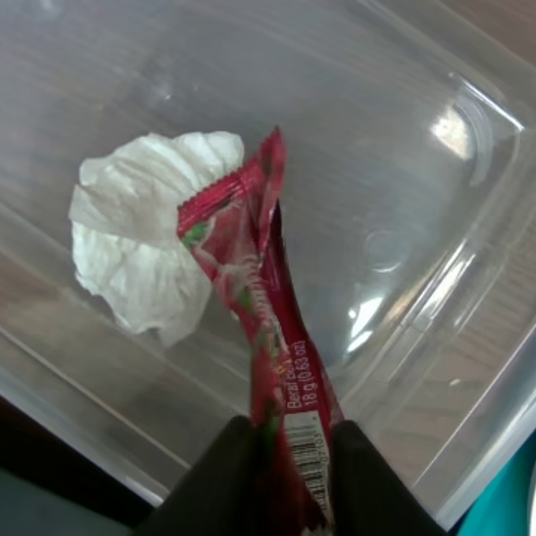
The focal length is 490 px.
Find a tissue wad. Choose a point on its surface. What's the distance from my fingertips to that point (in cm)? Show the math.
Where the fingertips would meet: pixel (289, 440), depth ~ 9.5 cm
Tissue wad: pixel (136, 267), depth ~ 17.7 cm
Forward = object depth - fingertip depth = 17.7 - 9.5 = 8.2 cm
Right of the fingertips ~ -5.7 cm
Down from the fingertips ~ -3.5 cm
Straight-line distance = sqrt(forward**2 + right**2 + down**2) = sqrt(8.2**2 + (-5.7)**2 + (-3.5)**2) = 10.6 cm
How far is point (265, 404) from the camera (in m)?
0.09
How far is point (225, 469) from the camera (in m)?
0.07
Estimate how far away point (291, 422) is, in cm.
8.5
